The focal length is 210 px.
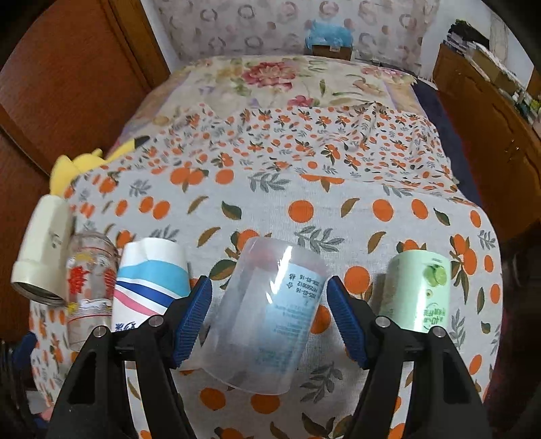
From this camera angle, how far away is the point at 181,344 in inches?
2.70

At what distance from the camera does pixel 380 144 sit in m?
0.530

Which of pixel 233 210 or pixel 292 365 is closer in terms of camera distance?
pixel 292 365

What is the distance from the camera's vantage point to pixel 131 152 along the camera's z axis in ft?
1.527

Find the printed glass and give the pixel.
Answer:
[89,283]

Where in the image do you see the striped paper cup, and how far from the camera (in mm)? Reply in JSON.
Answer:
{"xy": [152, 280], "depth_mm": 109}

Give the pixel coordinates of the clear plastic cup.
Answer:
(267, 314)

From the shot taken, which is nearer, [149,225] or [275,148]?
[149,225]

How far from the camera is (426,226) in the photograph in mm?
152

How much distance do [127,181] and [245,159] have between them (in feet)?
1.086

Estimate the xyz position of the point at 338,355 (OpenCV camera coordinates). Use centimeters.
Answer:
(5.0, 9.2, 12.4)

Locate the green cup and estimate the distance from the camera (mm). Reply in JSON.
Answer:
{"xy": [419, 293], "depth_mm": 89}

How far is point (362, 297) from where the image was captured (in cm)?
13.9

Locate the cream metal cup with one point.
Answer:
(40, 250)

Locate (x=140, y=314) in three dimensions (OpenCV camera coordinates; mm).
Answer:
(-72, 48, 93)

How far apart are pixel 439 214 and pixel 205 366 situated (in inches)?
8.99

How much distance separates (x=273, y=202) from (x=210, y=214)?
0.188ft

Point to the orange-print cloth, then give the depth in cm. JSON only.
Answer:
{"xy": [257, 189], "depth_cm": 18.6}

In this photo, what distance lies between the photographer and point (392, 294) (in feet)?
0.330

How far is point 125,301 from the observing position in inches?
3.88

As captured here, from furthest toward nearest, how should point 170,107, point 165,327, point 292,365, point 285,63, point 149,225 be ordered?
point 285,63 > point 170,107 > point 149,225 > point 292,365 > point 165,327

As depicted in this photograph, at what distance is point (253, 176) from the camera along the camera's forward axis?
0.193 meters

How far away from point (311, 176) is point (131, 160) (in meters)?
0.482
